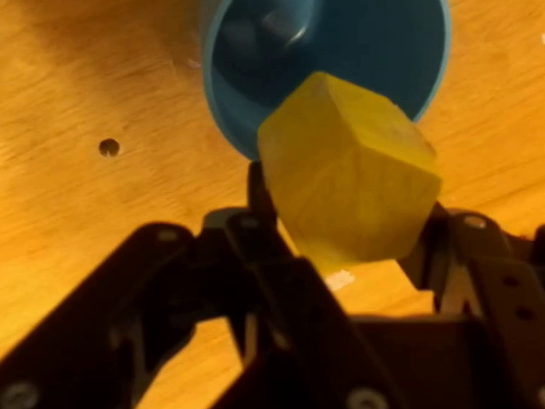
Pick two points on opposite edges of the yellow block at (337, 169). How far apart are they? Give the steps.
Real size ≈ 5.0 cm
Opposite edges: (277, 109), (414, 245)
Apparent size = sqrt((414 - 277)^2 + (245 - 109)^2) = 193 px
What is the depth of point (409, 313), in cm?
35.0
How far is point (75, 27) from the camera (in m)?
0.222
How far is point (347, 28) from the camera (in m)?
0.212
